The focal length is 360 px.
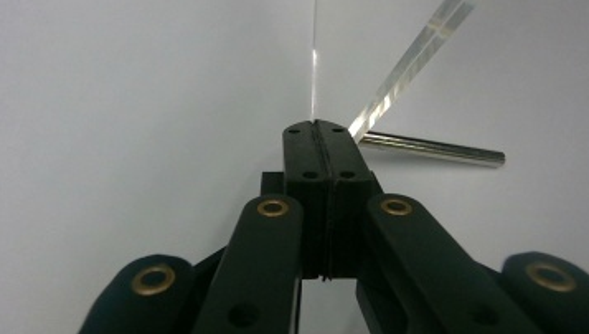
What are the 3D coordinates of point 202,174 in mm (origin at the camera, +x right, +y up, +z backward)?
(-35, -3, -136)

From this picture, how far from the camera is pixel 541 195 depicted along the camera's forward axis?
13.1 centimetres

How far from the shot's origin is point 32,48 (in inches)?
6.34

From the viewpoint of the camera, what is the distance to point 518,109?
0.15 meters

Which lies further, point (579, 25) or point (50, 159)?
point (579, 25)

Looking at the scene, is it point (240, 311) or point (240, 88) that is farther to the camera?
point (240, 88)

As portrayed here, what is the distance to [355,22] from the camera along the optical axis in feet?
0.54

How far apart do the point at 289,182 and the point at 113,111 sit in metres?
0.10

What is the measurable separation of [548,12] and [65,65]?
0.726 feet

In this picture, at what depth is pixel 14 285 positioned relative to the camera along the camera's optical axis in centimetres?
12.0

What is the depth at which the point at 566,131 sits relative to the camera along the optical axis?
0.14m

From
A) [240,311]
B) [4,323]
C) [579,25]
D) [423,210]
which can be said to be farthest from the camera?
[579,25]

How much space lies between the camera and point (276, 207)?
0.258 ft

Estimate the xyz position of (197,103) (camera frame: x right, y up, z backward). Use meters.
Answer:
(-0.040, 0.026, -0.148)

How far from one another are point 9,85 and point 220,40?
0.09 meters

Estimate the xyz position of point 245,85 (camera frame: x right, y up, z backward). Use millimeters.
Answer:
(-21, 34, -151)

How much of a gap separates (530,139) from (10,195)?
0.20m

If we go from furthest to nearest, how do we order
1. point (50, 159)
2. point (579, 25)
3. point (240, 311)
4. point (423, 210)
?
point (579, 25), point (50, 159), point (423, 210), point (240, 311)

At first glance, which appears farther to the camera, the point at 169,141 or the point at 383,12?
the point at 383,12

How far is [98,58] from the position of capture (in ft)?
0.52

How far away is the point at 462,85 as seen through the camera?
150 millimetres

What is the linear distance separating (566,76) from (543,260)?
0.410 ft

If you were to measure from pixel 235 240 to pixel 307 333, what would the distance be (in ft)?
0.20
